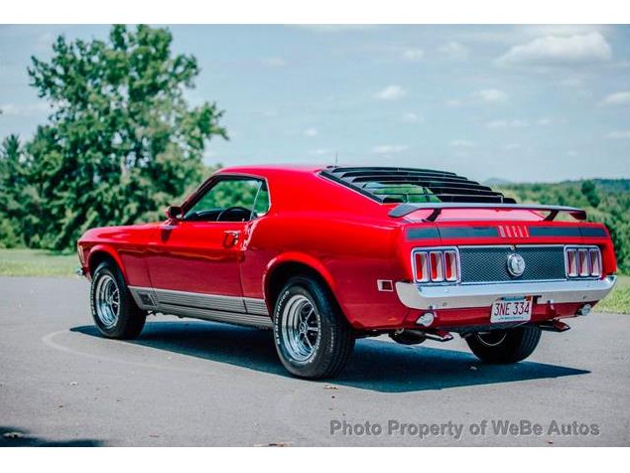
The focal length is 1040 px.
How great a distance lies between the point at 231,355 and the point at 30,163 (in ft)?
147

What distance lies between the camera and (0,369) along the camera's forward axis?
8.22m

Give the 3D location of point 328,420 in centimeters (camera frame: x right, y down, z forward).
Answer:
(8, 110, 620)

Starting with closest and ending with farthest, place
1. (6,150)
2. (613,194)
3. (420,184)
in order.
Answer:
(420,184), (613,194), (6,150)

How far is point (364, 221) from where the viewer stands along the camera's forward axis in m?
7.18

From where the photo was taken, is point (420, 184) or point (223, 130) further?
point (223, 130)

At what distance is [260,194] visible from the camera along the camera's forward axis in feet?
28.1

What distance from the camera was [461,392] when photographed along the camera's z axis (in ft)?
23.8

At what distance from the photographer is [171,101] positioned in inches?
2117

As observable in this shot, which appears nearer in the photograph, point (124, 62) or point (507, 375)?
point (507, 375)

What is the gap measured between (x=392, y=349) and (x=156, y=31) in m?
47.2

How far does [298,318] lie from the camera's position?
7813mm

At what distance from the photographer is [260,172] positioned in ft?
28.1

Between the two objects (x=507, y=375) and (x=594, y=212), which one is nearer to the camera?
(x=507, y=375)

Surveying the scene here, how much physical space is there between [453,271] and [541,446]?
172 cm

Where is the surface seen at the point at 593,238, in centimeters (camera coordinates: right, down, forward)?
(214, 2, 794)

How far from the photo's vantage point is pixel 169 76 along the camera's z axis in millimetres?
54777

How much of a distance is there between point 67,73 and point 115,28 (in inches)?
132

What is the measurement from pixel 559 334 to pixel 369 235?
4.62m

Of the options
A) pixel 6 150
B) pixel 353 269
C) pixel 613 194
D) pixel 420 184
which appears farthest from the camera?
pixel 6 150

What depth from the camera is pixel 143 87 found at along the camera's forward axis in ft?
175

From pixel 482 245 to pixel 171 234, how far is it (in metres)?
3.19

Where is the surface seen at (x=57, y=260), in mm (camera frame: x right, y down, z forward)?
(-8275, 780, 33286)
